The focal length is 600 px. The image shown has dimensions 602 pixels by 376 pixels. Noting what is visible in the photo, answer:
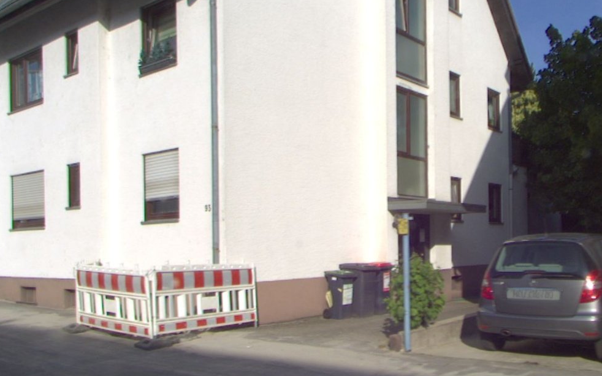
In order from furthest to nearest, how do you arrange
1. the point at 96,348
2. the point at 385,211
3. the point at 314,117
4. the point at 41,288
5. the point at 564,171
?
1. the point at 564,171
2. the point at 41,288
3. the point at 385,211
4. the point at 314,117
5. the point at 96,348

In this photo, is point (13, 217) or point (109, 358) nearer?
point (109, 358)

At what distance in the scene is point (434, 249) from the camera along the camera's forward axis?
14374mm

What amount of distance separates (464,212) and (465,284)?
9.43 feet

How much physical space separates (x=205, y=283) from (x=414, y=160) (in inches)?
257

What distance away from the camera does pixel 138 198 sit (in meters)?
12.3

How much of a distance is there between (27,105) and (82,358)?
8.91 m

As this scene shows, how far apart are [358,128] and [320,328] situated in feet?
15.4

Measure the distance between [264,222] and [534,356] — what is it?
209 inches

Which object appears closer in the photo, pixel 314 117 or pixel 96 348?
pixel 96 348

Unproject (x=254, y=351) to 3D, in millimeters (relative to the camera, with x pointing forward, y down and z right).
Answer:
(8217, 2155, -631)

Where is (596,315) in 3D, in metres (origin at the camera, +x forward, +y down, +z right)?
(6.73, 1.43, 3.49)

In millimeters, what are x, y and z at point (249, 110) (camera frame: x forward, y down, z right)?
(10939, -1305, -891)

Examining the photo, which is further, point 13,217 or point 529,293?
point 13,217

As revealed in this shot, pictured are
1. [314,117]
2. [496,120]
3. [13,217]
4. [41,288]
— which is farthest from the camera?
[496,120]

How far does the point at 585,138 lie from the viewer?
17.9 metres

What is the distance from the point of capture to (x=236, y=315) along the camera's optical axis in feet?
33.2

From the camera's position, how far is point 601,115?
53.9ft

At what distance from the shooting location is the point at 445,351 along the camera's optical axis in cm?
807

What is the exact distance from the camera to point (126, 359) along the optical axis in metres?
8.09

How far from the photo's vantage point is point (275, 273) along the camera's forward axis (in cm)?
1113

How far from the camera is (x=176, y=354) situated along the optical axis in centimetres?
825

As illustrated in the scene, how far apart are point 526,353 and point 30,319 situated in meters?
9.03
